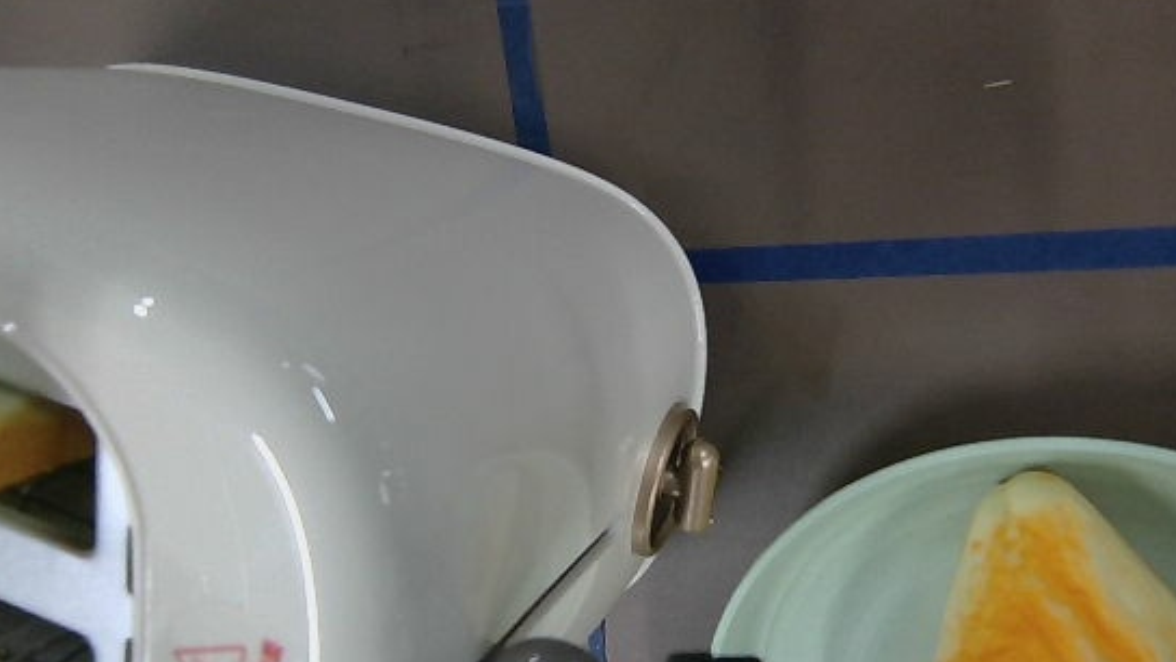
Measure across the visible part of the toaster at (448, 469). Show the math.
True size ≈ 13.5 cm
Edge pixels: (65, 469), (707, 469)
Size in the image = 707 − 65 = 642 px
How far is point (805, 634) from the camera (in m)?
0.30
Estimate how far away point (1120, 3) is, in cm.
22.9
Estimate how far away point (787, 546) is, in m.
0.28
